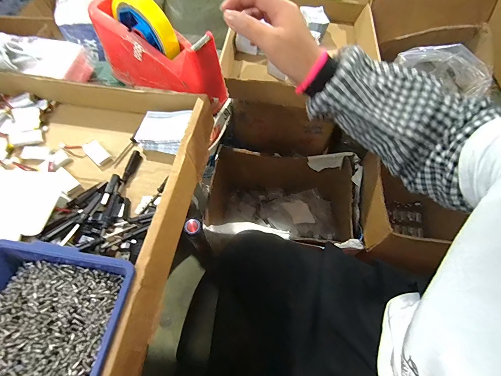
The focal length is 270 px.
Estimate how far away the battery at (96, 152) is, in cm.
36.5
